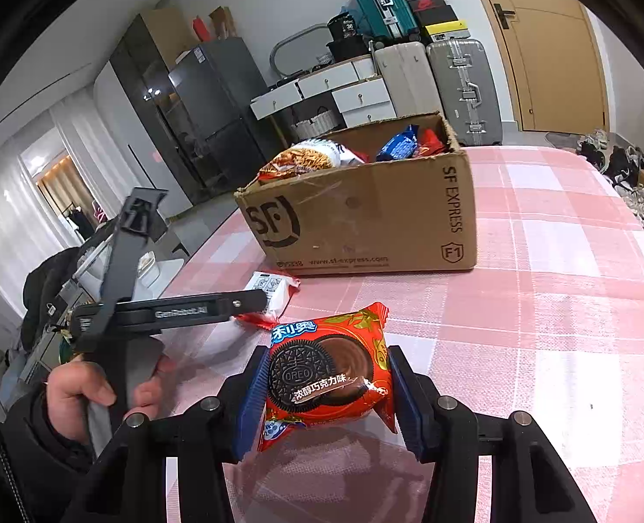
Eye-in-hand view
For this image, is the camera closer to the red Oreo packet located at (x=328, y=373) or not, when compared with the point at (x=298, y=113)? Write 1 for yes and 0 for no. 1
For this image, is the camera closer to the noodle bag located at (x=311, y=161) or not, when compared with the point at (x=474, y=294)? Write 1 for yes and 0 for no. 0
Judge whether the point at (x=390, y=189) lies more than 0.4 m away from the camera. Write 1 for yes and 0 for no. 0
How far into the scene is the blue packet located at (x=398, y=146), counting from the camera? No need to be exact. 0.26 m
